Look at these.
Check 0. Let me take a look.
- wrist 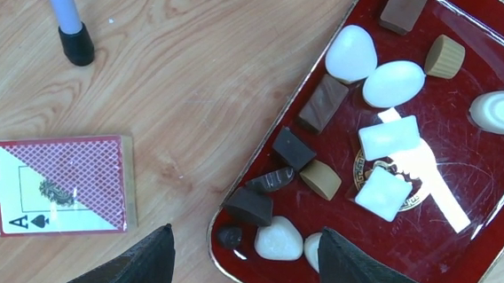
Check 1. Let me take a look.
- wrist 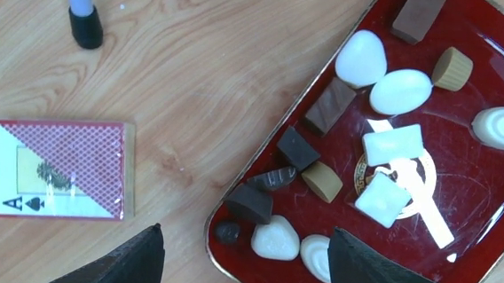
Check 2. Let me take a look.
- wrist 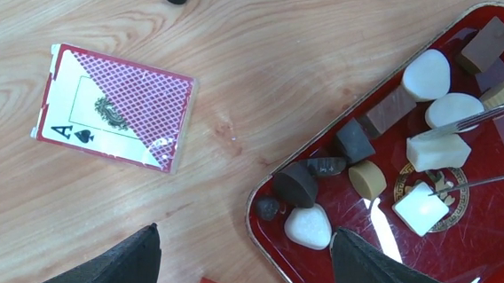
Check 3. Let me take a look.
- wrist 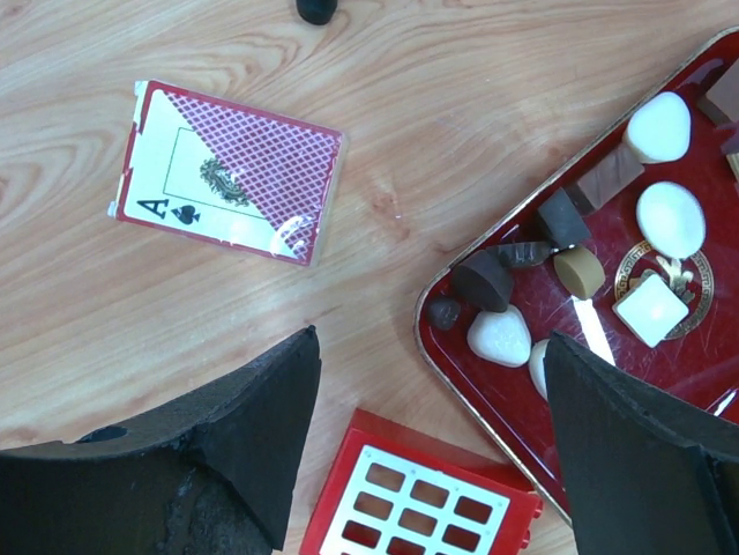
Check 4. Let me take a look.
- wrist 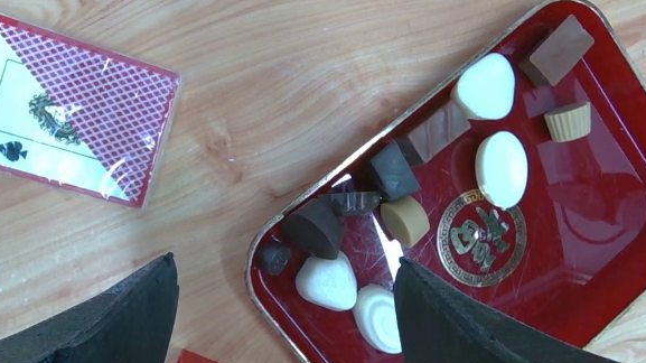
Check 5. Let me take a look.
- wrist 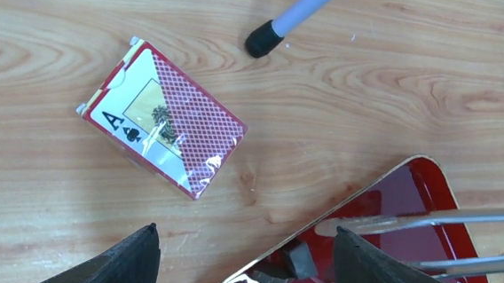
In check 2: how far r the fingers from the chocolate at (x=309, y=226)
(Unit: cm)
11.5 centimeters.
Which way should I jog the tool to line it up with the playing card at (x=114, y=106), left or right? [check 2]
Left.
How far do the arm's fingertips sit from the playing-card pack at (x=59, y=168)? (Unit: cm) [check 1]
16.2 centimeters.
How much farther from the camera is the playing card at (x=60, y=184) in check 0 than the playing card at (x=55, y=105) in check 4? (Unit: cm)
4.4 centimeters.
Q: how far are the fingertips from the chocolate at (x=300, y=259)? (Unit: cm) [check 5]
14.1 centimeters.
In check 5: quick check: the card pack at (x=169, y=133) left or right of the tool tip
Left.
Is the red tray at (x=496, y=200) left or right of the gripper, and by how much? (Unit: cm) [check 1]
Right: 17.1 centimeters.
